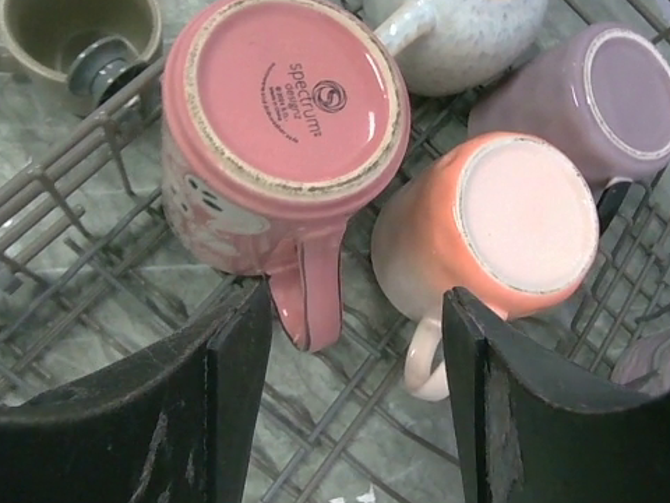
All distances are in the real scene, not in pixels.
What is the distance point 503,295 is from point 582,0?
29.1cm

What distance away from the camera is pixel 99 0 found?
270 mm

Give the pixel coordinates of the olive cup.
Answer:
(59, 18)

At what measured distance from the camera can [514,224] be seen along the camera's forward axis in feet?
0.75

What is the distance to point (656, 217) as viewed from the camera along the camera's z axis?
37.1cm

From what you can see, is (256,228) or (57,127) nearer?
(256,228)

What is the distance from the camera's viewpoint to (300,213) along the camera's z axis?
0.18 metres

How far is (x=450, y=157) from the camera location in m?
0.24

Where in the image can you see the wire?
(50,232)

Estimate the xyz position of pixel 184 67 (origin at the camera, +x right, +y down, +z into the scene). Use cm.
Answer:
(-4.7, -5.8, 17.4)

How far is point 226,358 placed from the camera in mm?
108

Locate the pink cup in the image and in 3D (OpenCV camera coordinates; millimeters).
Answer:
(286, 94), at (-16, -53, 186)

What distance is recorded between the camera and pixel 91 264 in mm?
268

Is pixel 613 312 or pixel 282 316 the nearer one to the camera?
pixel 282 316

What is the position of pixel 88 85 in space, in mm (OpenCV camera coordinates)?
(-94, -63, 213)

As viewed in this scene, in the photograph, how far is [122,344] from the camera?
0.902ft

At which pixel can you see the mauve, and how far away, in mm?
[619, 94], 258 mm

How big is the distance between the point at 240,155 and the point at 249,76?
29 millimetres

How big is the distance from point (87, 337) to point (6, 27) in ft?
0.47

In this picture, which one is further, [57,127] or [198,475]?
[57,127]

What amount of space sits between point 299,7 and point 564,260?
0.15 metres
